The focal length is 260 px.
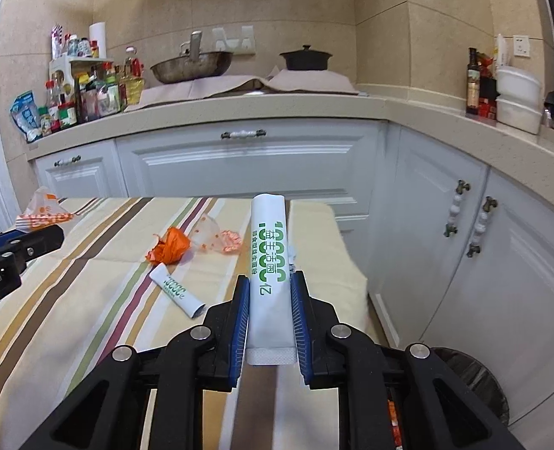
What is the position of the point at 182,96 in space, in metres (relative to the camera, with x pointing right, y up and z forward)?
(-0.286, 0.392, 0.687)

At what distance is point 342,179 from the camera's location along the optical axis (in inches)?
29.59

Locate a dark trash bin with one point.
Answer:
[473, 383]

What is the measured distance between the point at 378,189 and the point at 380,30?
25.47 inches

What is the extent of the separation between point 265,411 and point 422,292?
55.4 cm

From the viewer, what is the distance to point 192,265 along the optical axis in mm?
309

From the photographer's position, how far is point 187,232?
0.378 metres

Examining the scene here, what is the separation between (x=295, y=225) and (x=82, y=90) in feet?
2.777

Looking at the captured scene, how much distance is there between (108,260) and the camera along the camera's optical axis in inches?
12.34

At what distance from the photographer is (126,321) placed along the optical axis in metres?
0.226

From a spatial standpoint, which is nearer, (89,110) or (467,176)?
(467,176)

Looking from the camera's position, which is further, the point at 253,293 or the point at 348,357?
the point at 253,293

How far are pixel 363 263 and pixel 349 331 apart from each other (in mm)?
904

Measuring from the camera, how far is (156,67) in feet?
2.387

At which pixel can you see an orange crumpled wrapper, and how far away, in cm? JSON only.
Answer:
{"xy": [171, 247], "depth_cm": 29.8}

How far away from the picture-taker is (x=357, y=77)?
3.491 ft

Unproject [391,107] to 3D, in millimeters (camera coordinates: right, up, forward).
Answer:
(310, 312, 596)

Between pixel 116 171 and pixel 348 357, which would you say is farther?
pixel 116 171

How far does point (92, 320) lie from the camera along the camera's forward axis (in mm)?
220
